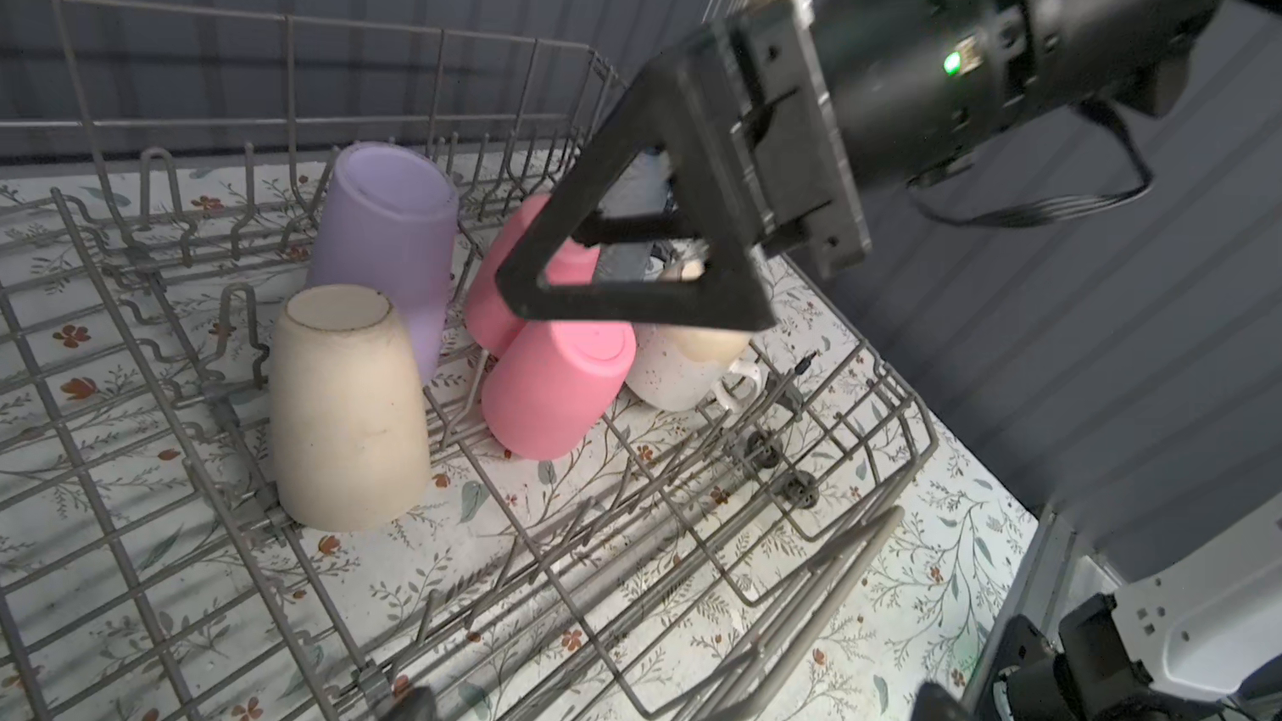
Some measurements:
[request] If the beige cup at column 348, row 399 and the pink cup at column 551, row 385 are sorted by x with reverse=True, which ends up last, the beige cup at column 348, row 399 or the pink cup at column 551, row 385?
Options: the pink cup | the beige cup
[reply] the beige cup
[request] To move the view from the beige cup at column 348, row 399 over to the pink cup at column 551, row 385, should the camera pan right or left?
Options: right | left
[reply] right
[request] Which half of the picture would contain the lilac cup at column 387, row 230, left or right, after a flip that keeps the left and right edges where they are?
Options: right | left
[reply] left
